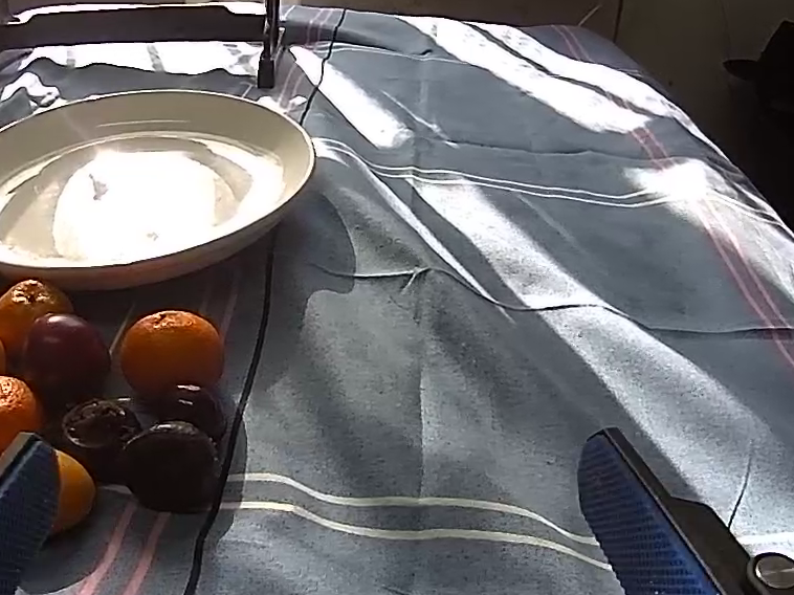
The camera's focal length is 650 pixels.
**Quick one: the plate at (135, 188) or the orange at (170, 348), which is farther out from the camera?
A) the orange
B) the plate**
B

**Can I get the width of the orange at (170, 348)? Give it in centimetres.**
3.2 centimetres

**How far does the dark wrinkled fruit at (170, 461) lie from the point of view of this shot?
A) 13.6 centimetres
B) 22.7 centimetres
C) 63.8 centimetres
D) 38.1 centimetres**
B

